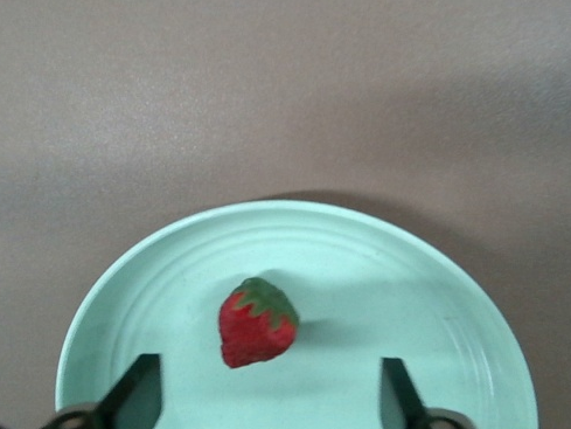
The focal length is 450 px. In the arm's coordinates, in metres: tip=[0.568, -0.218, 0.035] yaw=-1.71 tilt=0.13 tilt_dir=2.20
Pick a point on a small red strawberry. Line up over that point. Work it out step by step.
Small red strawberry: pixel (257, 318)
Where the gripper would land: (278, 361)
Offset right in the image ≈ -0.007 m
Offset up in the image ≈ 0.020 m
Image right, in the arm's axes = (cos(yaw), sin(yaw)) = (cos(-1.71), sin(-1.71)) = (-0.139, -0.990)
Image up, in the arm's axes = (-sin(yaw), cos(yaw)) = (0.990, -0.139)
Move = offset right × image right + offset up × image up = -0.007 × (-0.139, -0.990) + 0.020 × (0.990, -0.139) = (0.021, 0.004) m
Goal = tip + move = (0.568, -0.218) + (0.021, 0.004) = (0.589, -0.214) m
Distance to move = √(0.021² + 0.004²) = 0.021 m
Lined up before the move (within 0.02 m)? 0.021 ≥ 0.02, so no
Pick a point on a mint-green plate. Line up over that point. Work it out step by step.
Mint-green plate: pixel (291, 422)
Where the gripper would land: (278, 361)
Offset right in the image ≈ 0.002 m
Offset up in the image ≈ -0.038 m
Image right, in the arm's axes = (cos(yaw), sin(yaw)) = (cos(-1.71), sin(-1.71)) = (-0.139, -0.990)
Image up, in the arm's axes = (-sin(yaw), cos(yaw)) = (0.990, -0.139)
Move = offset right × image right + offset up × image up = 0.002 × (-0.139, -0.990) + (-0.038) × (0.990, -0.139) = (-0.038, 0.003) m
Goal = tip + move = (0.568, -0.218) + (-0.038, 0.003) = (0.530, -0.215) m
Distance to move = √((-0.038)² + 0.003²) = 0.038 m
Lined up before the move (within 0.02 m)? 0.038 ≥ 0.02, so no
